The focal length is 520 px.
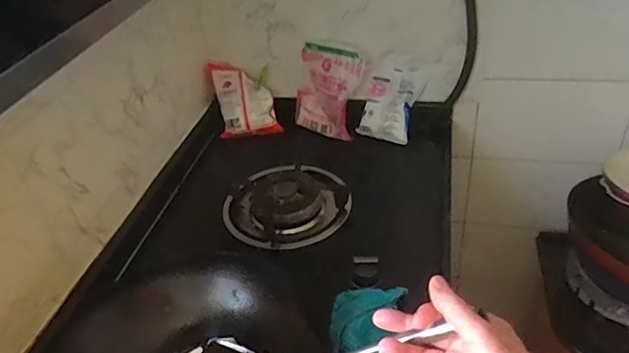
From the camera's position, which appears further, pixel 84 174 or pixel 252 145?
pixel 252 145

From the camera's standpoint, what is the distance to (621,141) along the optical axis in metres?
1.229

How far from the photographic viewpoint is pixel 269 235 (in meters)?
0.929

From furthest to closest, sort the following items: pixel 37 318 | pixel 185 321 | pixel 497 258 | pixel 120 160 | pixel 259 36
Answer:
pixel 497 258 → pixel 259 36 → pixel 120 160 → pixel 37 318 → pixel 185 321

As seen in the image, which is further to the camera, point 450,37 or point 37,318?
point 450,37

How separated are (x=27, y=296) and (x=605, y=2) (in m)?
1.142

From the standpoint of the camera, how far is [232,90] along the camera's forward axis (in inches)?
50.09

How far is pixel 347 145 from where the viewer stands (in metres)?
1.269

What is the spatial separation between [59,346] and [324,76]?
87.4 centimetres

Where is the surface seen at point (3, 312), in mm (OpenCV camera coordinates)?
(-407, 178, 683)

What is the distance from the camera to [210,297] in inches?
27.02

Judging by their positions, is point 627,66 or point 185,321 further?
point 627,66

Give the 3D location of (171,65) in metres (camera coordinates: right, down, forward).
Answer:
(-0.309, -0.239, 1.126)

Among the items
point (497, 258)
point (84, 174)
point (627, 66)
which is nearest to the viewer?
point (84, 174)

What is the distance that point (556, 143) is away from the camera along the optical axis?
126.5cm

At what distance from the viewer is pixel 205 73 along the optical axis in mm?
1296

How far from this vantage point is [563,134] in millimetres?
1252

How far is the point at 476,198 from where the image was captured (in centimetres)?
139.4

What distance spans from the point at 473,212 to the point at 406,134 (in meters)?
0.368

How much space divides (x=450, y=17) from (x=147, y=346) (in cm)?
93.4

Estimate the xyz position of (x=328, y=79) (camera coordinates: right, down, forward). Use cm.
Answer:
(3.5, -23.3, 125.6)

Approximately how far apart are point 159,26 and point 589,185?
0.949m

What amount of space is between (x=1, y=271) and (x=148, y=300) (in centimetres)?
20.9
